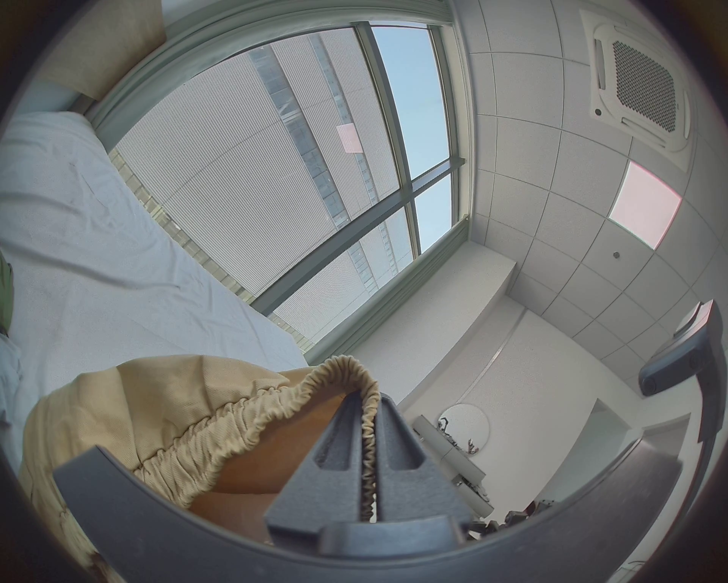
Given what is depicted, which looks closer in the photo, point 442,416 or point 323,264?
point 323,264

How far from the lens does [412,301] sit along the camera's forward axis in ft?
7.535

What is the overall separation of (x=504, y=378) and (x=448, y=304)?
1285 mm

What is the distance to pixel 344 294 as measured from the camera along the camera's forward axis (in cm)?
182.4

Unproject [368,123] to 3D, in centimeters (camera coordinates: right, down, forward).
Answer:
(4.0, -124.3, 117.6)

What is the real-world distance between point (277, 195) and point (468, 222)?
239.9 cm

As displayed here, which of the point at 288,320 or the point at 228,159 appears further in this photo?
the point at 288,320

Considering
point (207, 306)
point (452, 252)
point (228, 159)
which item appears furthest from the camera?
point (452, 252)

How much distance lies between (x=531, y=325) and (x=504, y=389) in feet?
3.444

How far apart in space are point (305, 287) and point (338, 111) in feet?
4.222

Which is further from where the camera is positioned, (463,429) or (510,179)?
(463,429)

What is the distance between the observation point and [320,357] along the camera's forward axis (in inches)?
70.95

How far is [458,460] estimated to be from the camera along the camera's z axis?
1.504 m

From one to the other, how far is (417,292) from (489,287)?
89.4 centimetres

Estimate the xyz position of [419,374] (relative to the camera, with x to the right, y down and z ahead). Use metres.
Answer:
(0.564, 0.818, 1.813)

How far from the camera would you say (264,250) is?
1.233 m

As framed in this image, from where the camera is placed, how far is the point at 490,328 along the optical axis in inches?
96.43

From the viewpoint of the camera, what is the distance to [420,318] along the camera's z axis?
7.050 feet

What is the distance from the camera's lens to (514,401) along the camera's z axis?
1.876 m

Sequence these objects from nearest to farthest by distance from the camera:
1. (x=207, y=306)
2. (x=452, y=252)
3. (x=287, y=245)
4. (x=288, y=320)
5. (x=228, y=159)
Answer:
(x=207, y=306) → (x=228, y=159) → (x=287, y=245) → (x=288, y=320) → (x=452, y=252)

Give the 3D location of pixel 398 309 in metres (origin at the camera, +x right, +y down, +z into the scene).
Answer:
(0.420, 0.209, 2.276)

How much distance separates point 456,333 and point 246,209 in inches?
84.36

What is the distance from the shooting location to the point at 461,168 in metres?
1.950
